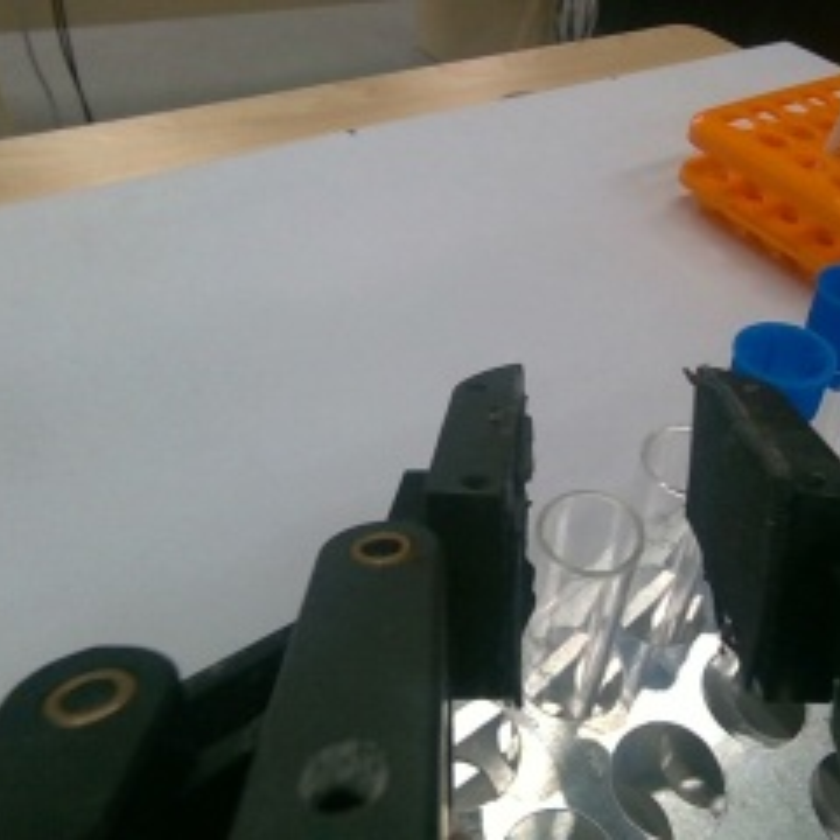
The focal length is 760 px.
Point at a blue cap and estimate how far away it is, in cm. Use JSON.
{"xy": [782, 355], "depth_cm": 10.9}
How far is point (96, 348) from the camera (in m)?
0.276
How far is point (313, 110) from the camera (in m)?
0.467
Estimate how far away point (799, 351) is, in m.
0.111
